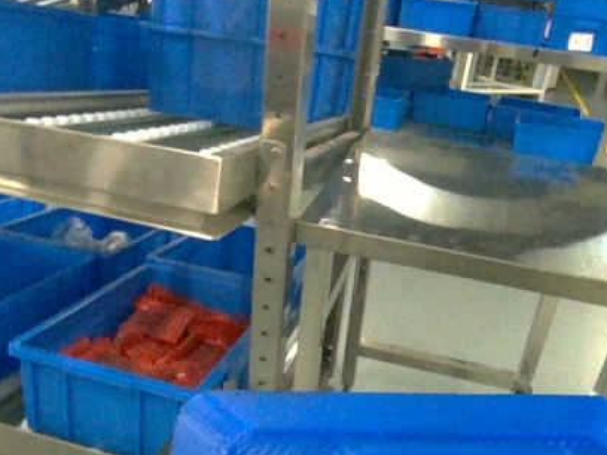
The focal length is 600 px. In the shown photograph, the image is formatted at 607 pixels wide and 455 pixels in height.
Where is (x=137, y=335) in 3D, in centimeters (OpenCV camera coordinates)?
(-34.4, 22.5, 124.8)

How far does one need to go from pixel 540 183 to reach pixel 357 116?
17.49 inches

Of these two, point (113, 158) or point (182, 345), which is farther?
point (182, 345)

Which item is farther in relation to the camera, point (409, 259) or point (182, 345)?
point (182, 345)

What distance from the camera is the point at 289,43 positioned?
774 millimetres

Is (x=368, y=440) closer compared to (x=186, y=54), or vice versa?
(x=368, y=440)

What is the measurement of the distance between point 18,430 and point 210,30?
806mm

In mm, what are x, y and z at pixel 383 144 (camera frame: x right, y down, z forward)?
(172, -177, 1322)

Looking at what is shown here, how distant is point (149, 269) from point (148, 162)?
0.722 meters

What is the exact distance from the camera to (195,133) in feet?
3.813

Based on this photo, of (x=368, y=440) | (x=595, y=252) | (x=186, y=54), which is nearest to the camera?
(x=368, y=440)

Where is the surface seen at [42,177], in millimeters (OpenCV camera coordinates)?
(-336, -63, 794)

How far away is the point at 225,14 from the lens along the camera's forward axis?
1178mm

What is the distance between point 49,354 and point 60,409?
0.333 ft

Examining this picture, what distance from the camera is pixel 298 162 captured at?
2.768 feet

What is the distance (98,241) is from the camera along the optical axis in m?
1.792

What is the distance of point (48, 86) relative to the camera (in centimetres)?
118.8

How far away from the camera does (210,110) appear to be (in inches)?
48.92

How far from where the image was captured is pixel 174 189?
742mm

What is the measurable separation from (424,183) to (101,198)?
0.581 meters

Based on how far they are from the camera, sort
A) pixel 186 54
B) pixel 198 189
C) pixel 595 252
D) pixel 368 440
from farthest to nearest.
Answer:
pixel 186 54 → pixel 595 252 → pixel 198 189 → pixel 368 440

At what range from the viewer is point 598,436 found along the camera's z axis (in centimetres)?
6.5
